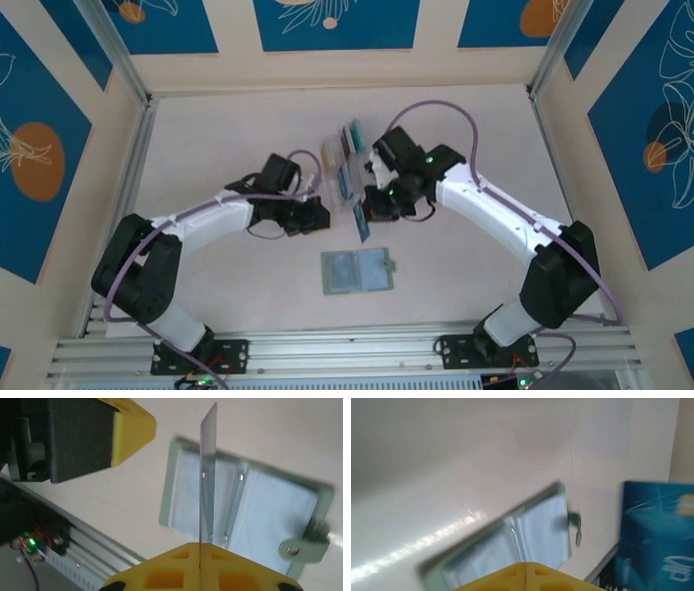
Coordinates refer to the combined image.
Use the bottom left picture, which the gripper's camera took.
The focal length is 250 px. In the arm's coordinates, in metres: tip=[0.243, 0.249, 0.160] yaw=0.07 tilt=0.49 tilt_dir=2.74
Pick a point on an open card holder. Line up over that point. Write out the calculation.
Open card holder: at (261, 502)
Going straight down, the gripper lands at: (270, 468)
Gap right in the picture ≈ -0.006 m
Gap up in the picture ≈ -0.035 m
Picture right, in the arm's axes = (cos(yaw), sin(yaw)) = (cos(0.07), sin(0.07)) = (0.998, 0.070)
Picture up, in the arm's axes = (-sin(yaw), cos(yaw)) = (-0.070, 0.998)
Move = gap right · picture right + gap up · picture up = -0.006 · (0.998, 0.070) + (-0.035) · (-0.070, 0.998) = (-0.004, -0.035) m
Goal = tip + move = (0.243, 0.249) + (-0.004, -0.035) = (0.239, 0.214) m
Distance to move = √((-0.004)² + (-0.035)²) = 0.035 m
Lined up before the move (within 0.02 m)? 0.035 ≥ 0.02, so no
